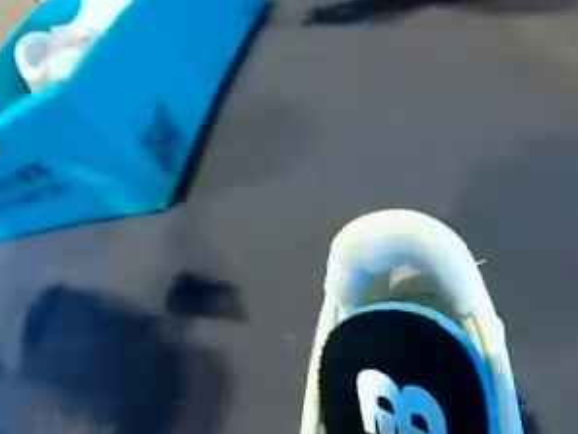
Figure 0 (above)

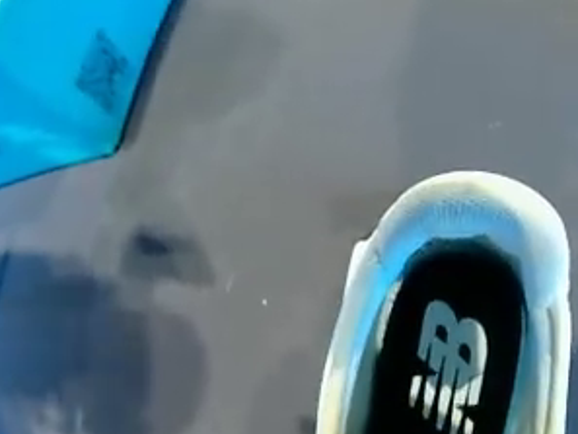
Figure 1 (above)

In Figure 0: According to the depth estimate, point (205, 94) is 35.6 cm from the camera.
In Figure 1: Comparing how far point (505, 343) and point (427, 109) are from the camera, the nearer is point (505, 343).
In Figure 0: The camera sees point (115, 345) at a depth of 27.3 cm.
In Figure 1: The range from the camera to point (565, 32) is 21.2 cm.
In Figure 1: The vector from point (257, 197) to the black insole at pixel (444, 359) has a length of 13.0 cm.
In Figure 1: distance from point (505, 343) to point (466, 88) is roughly 15.3 cm
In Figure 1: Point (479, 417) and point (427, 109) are 16.3 cm apart.
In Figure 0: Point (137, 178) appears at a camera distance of 28.8 cm.
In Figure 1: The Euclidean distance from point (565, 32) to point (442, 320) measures 21.9 cm.
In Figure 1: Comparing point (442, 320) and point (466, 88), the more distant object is point (466, 88).
